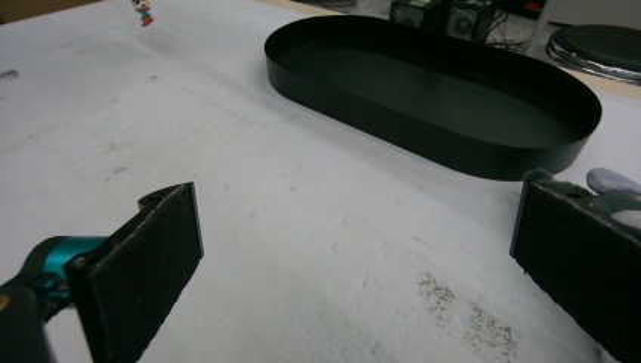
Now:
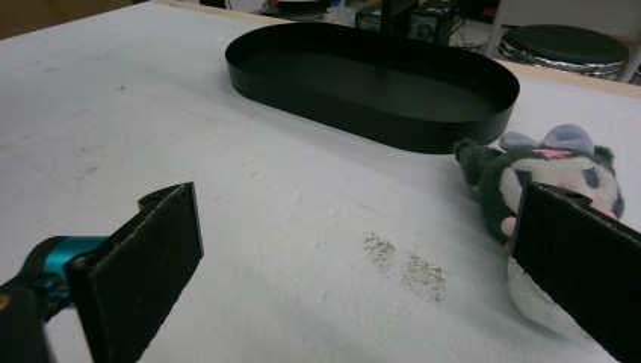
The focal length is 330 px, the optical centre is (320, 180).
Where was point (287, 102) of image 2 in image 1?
[331, 106]
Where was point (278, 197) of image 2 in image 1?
[321, 219]
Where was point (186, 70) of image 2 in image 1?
[221, 61]
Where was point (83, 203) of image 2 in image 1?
[110, 209]
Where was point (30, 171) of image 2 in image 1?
[57, 167]
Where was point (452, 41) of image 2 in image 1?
[490, 37]
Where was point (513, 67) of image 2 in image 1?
[581, 78]
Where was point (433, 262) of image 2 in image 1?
[500, 318]
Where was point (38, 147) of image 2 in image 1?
[66, 139]
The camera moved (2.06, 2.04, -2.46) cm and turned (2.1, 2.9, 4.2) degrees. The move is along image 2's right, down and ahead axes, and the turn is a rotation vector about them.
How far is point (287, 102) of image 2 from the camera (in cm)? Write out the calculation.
Match in image 1: (331, 106)
Lens distortion: small
Without the rotation = (331, 106) rotated by (-2.1, -2.9, -4.2) degrees = (309, 119)
Shift in x = 309 - 287 = 22 px
Pixels from centre = 309 - 320 = -11 px
Depth = (focal length * move right - pixels from centre * move ahead) / shift = (330 * 2.06 - (-11) * (-2.46)) / 22 = (679.8 - 27.06) / 22 = 652.74 / 22 = 29.7 cm
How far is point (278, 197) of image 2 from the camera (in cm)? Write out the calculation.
Match in image 1: (321, 219)
Lens distortion: small
Without the rotation = (321, 219) rotated by (-2.1, -2.9, -4.2) degrees = (308, 232)
Shift in y = 232 - 197 = 35 px
Pixels from centre = 232 - 180 = 52 px
Depth = (focal length * move down - pixels from centre * move ahead) / shift = (330 * 2.04 - 52 * (-2.46)) / 35 = (673.2 - (-127.92)) / 35 = 801.12 / 35 = 22.9 cm
